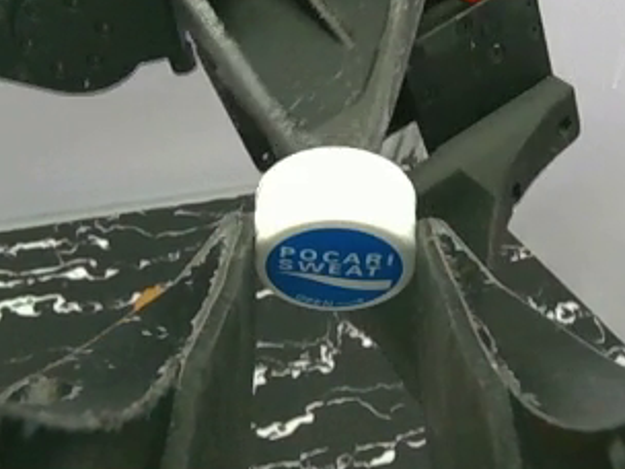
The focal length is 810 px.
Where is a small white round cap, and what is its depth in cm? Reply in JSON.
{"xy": [334, 208], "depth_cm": 13.3}
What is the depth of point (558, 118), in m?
0.259
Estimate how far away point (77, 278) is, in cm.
73.3
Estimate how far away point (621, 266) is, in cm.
85.8
